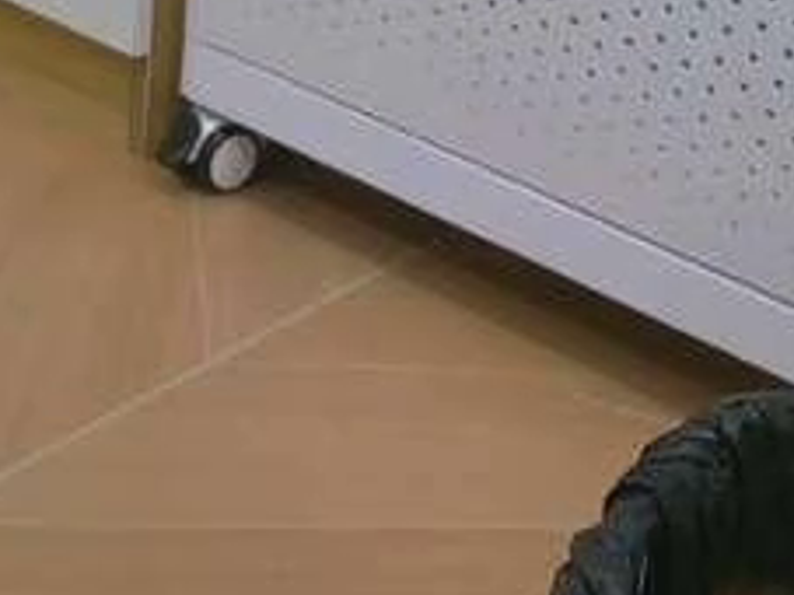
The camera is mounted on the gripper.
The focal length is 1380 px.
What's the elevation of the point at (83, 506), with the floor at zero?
Its height is 0 millimetres.
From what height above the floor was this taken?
It's 438 millimetres up.
